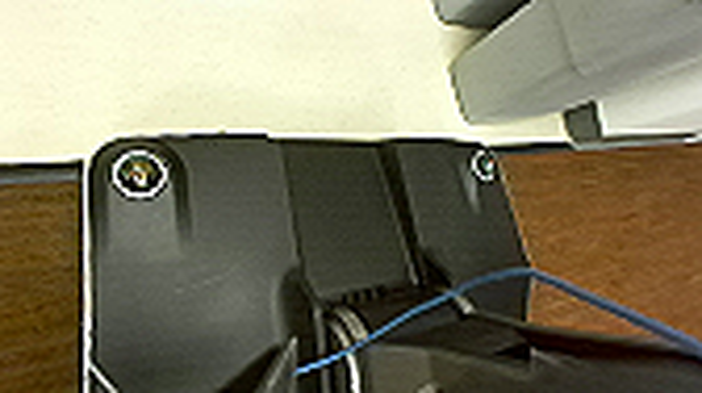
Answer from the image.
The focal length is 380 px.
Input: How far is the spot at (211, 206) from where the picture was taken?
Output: Approximately 45.9 cm.
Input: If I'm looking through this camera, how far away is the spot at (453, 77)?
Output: Approximately 108.6 cm.
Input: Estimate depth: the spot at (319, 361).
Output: Approximately 40.7 cm.
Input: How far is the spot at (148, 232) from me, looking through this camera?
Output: Approximately 42.3 cm.
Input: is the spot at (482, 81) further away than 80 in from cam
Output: No.
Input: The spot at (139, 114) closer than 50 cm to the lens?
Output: No.
